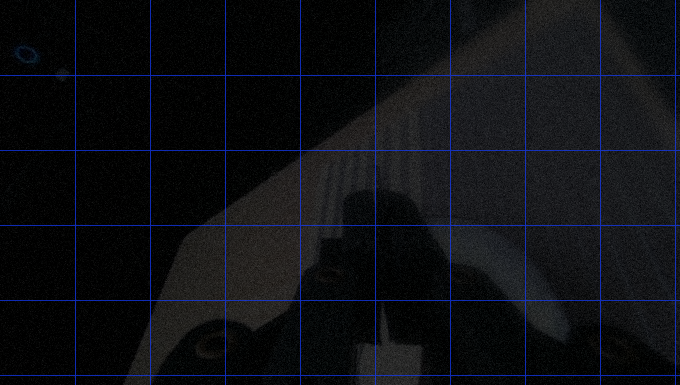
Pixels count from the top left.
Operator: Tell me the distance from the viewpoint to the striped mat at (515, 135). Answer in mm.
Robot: 252 mm
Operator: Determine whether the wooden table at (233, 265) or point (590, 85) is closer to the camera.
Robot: point (590, 85)
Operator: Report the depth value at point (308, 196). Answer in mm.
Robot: 442 mm
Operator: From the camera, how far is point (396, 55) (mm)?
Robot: 1854 mm
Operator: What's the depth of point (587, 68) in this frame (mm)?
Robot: 234 mm
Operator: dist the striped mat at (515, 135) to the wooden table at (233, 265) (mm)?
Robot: 411 mm
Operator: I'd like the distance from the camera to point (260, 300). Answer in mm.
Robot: 406 mm
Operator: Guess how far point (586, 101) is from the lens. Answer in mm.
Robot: 224 mm
